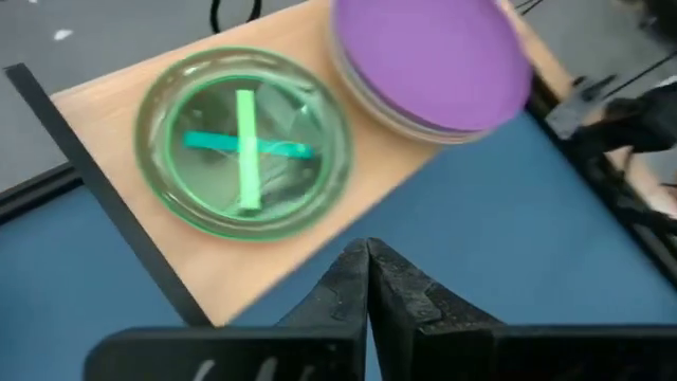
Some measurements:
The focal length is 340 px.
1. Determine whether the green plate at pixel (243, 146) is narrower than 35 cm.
Yes.
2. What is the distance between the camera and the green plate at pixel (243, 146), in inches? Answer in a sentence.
Measured from the camera, the green plate at pixel (243, 146) is 9.4 in away.
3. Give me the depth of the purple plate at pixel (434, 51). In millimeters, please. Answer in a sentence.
The z-distance from the camera to the purple plate at pixel (434, 51) is 283 mm.
